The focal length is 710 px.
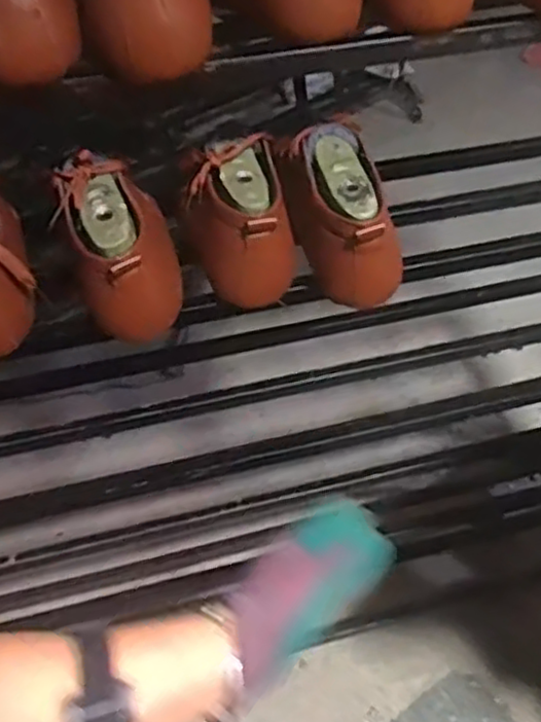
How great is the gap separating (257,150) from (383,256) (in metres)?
0.159

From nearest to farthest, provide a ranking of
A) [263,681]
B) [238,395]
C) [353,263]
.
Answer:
[263,681] → [353,263] → [238,395]

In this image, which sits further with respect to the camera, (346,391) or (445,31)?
(346,391)

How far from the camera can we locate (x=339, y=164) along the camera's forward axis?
0.624 metres

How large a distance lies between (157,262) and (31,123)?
14.7 cm

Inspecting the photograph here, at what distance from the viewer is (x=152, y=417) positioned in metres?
0.891

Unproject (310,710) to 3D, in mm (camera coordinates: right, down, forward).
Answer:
(70, 573, 1208)

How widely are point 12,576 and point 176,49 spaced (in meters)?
0.848

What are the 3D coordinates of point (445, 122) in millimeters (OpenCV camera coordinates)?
(704, -955, 2722)

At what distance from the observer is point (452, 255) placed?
719 millimetres

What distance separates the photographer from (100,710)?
1.333 feet

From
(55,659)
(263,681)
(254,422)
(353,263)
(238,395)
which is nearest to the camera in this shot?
(55,659)

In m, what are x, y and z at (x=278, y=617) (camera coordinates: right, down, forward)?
(0.007, 0.162, 0.464)

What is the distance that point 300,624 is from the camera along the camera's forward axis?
1.523 feet

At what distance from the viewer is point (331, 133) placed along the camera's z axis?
63.8 centimetres

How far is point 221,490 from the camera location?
138.3 centimetres

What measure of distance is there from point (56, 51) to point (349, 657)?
3.572 ft

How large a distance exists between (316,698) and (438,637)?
23.6cm

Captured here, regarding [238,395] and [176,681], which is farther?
[238,395]

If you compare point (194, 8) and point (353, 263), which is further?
point (353, 263)

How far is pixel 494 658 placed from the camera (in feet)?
4.009

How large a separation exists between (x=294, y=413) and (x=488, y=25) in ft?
3.626

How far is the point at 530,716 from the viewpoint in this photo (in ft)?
3.670
